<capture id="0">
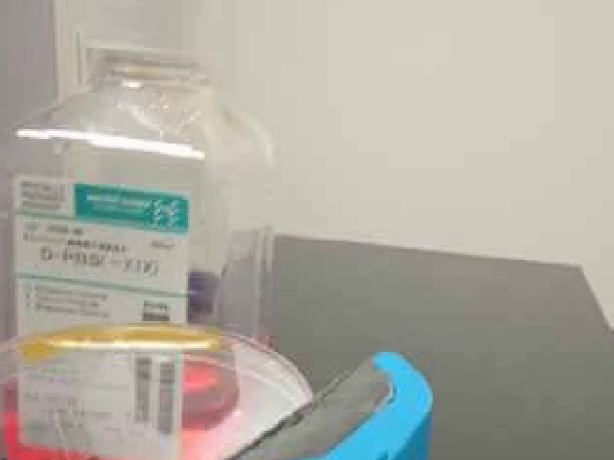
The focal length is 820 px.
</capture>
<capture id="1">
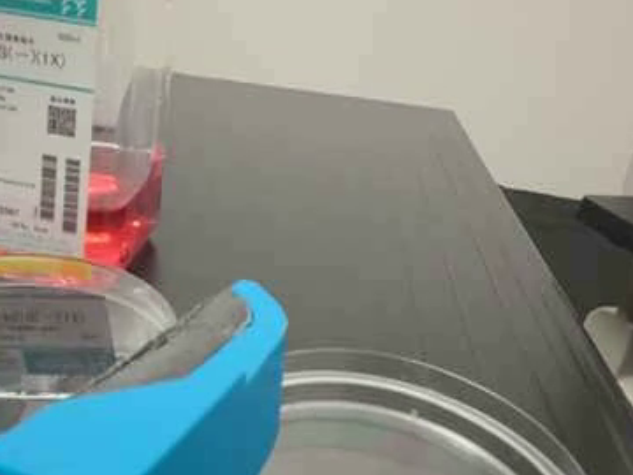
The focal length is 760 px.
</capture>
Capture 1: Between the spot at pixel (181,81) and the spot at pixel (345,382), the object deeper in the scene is the spot at pixel (181,81).
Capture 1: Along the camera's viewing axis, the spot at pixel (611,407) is 9.8 inches out.
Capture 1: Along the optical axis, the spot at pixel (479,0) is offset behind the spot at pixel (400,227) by 24.5 inches.
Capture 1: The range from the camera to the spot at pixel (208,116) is 20.2 inches.
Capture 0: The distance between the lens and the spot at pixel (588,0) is 38.0 inches.
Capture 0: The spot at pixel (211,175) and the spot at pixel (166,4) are 2.0 inches apart.
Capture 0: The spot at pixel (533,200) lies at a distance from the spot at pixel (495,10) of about 9.2 inches.
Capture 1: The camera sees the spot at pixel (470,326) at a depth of 11.3 inches.
